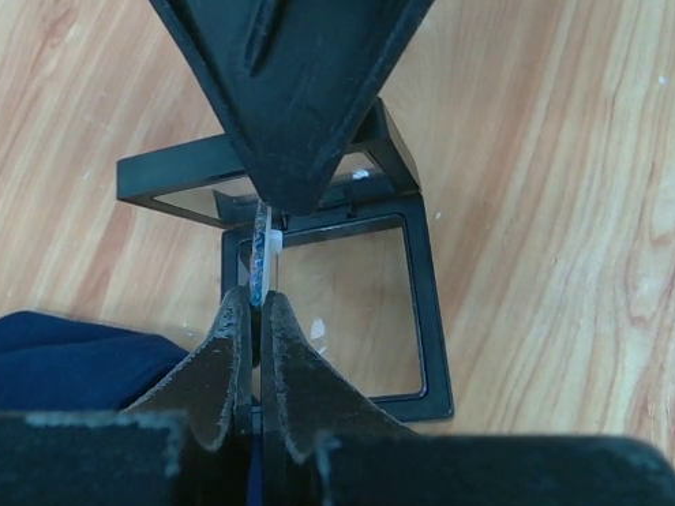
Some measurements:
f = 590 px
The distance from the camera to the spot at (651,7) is 20.1 centimeters.
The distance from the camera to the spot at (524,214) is 19.5 centimeters.
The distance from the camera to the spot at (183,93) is 25.3 centimeters.
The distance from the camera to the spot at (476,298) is 19.3 centimeters.
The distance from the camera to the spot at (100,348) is 19.1 centimeters.
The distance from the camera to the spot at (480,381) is 18.6 centimeters.
